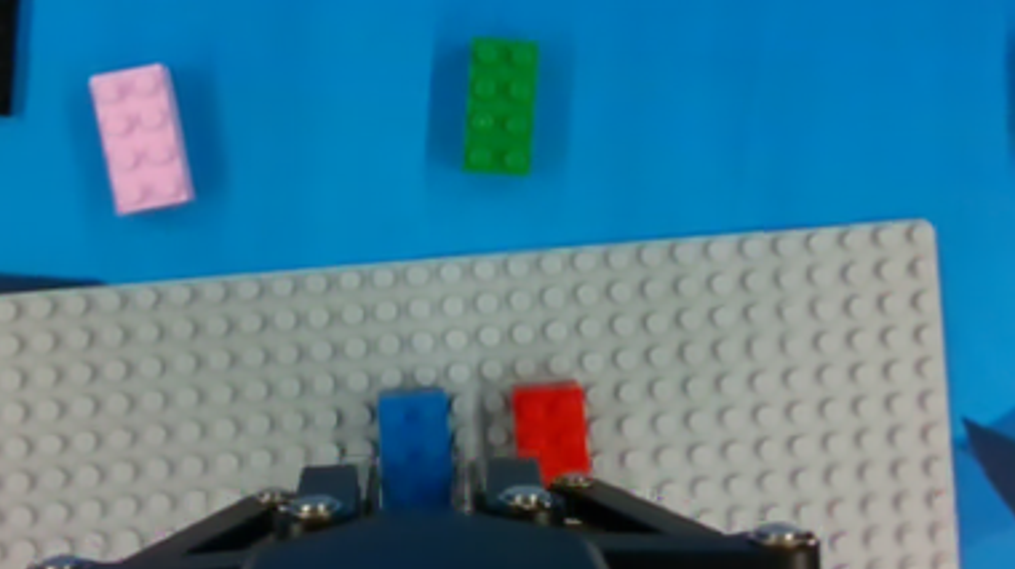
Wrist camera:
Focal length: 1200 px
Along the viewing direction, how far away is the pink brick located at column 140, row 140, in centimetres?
27.4

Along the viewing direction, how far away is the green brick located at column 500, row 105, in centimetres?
27.7

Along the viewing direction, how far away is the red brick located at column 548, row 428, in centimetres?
27.6

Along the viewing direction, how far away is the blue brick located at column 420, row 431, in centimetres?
27.3

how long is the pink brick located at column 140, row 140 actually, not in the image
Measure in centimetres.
3.2

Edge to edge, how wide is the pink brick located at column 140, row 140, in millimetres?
19

